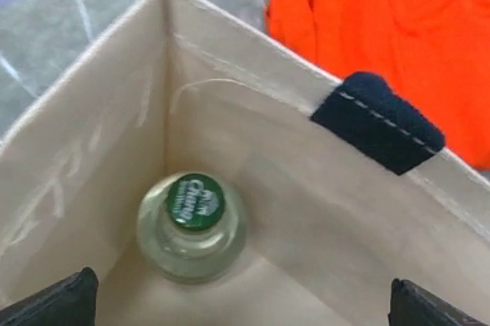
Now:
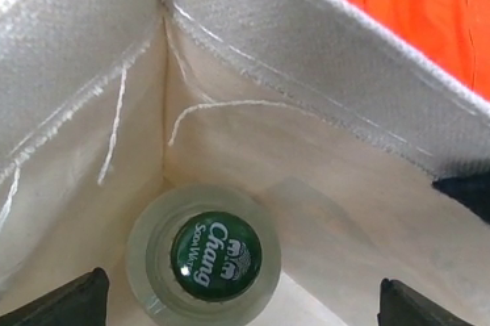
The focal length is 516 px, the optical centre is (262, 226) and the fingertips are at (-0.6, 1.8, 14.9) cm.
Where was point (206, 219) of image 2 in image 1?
[187, 177]
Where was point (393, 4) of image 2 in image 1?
[340, 46]
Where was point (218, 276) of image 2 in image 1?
[197, 213]
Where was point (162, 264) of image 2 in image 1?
[162, 219]
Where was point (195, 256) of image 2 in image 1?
[180, 201]
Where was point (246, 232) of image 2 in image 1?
[214, 185]
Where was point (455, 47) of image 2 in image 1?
[391, 77]
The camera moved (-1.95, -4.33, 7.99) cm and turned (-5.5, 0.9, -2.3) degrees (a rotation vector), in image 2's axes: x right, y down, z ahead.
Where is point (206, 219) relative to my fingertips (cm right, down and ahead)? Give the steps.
Same point in image 1: (187, 177)
Lens distortion: small
With the camera's turn undone = (187, 177) rotated by (5.5, -0.9, 2.3) degrees = (181, 123)
Shift in y = 123 - 219 = -96 px
Pixels from centre = 123 - 226 = -103 px
Depth = (focal length · move down - pixels from centre · move ahead) / shift = (516 · (-4.33) - (-103) · 7.99) / (-96) = (-2234.28 - (-822.97)) / (-96) = -1411.31 / (-96) = 14.7 cm
Right of the camera = (x - centre x) · depth / focal length = (206 - 262) · 14.7 / 516 = -1.6 cm
Down from the camera = (y - centre y) · depth / focal length = (219 - 226) · 14.7 / 516 = -0.2 cm
Offset = (right, down, depth) - fingertips = (-1.6, -0.2, 14.7) - (-0.6, 1.8, 14.9) = (-1.0, -2.0, -0.2) cm
Between the fingers? maybe
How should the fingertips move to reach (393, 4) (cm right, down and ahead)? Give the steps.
Same point in image 1: (340, 46)
Lens distortion: small
With the camera's turn undone = (340, 46) rotated by (5.5, -0.9, 2.3) degrees = (343, -8)
Shift in x = 343 - 393 = -50 px
Pixels from centre = 343 - 262 = 81 px
Depth = (focal length · move right - pixels from centre · move ahead) / shift = (516 · (-1.95) - 81 · 7.99) / (-50) = (-1006.2 - 647.19) / (-50) = -1653.39 / (-50) = 33.1 cm
Right of the camera = (x - centre x) · depth / focal length = (393 - 262) · 33.1 / 516 = 8.4 cm
Down from the camera = (y - centre y) · depth / focal length = (4 - 226) · 33.1 / 516 = -14.2 cm
Offset = (right, down, depth) - fingertips = (8.4, -14.2, 33.1) - (-0.6, 1.8, 14.9) = (9.0, -16.0, 18.2) cm
Between the fingers? no
